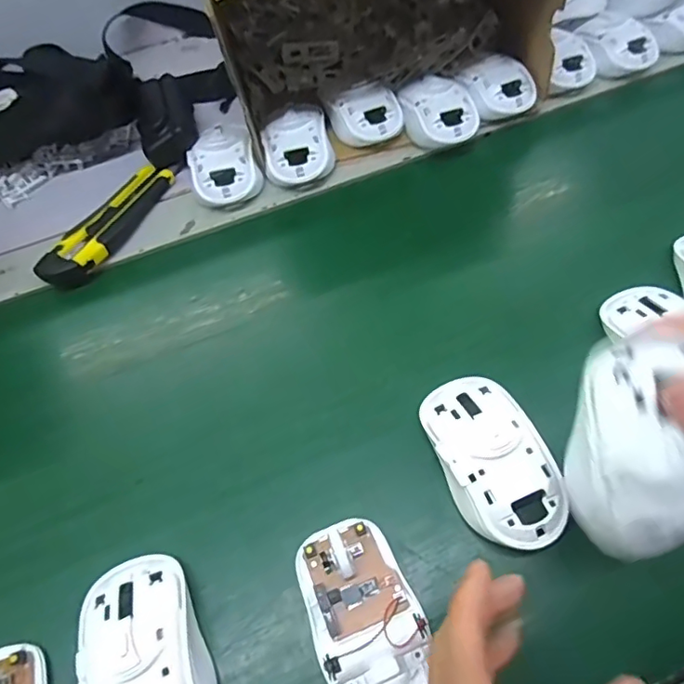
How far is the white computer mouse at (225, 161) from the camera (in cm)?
46.2
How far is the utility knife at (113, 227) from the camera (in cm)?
44.3
